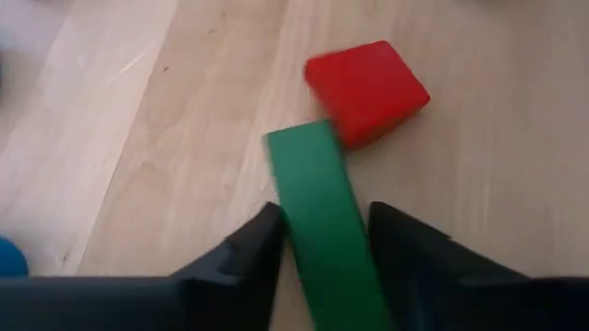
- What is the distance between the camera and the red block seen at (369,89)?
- Roughly 3.2 inches.
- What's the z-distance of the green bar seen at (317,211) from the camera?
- Roughly 3.3 inches.
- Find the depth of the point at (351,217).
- Roughly 3.3 inches.
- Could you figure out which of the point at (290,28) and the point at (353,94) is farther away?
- The point at (290,28).
